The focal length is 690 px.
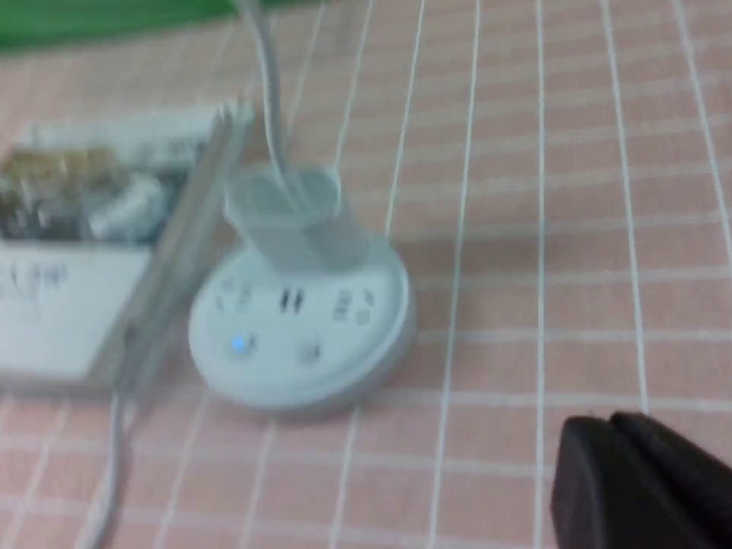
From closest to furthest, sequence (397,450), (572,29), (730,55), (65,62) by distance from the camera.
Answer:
(397,450) → (730,55) → (572,29) → (65,62)

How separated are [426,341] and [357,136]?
0.646ft

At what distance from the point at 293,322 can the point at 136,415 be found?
0.382 feet

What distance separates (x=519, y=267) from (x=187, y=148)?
0.844 ft

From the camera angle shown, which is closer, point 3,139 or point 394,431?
point 394,431

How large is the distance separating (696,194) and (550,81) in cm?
14.5

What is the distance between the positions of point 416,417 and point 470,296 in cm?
8.1

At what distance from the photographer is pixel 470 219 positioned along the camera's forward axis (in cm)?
44.1

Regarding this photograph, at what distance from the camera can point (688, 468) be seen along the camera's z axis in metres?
0.089

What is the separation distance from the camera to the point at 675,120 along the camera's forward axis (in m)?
0.443

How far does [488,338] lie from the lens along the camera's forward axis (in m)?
0.384

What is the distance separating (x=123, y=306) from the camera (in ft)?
1.383

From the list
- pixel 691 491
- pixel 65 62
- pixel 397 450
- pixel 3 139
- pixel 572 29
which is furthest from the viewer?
pixel 65 62

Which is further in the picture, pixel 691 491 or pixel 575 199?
pixel 575 199

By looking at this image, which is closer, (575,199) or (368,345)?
(368,345)

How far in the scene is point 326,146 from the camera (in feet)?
1.724

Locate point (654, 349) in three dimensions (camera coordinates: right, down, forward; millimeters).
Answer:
(147, 38, 355)

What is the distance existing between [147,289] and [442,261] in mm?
189

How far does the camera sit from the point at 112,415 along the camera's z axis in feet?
1.347

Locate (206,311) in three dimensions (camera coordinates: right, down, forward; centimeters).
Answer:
(-9.6, 2.2, 41.2)

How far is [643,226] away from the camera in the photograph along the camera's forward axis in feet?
1.315

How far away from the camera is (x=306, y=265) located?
0.398m

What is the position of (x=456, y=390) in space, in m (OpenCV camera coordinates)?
(0.048, 0.062, 0.371)
